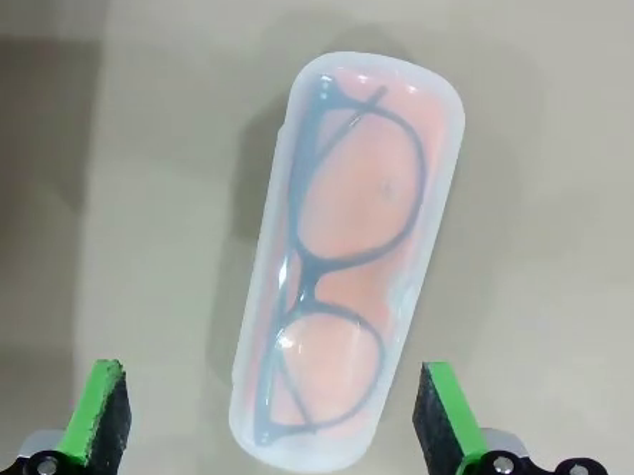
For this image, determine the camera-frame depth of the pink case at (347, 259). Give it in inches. 8.2 in from the camera.
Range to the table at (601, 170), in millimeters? Around 194 mm.
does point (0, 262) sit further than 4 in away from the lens Yes.
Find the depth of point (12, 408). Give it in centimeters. Close to 24.1 cm.
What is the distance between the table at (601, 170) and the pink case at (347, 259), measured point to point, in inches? ~4.5 in
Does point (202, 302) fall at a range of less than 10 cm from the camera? No.
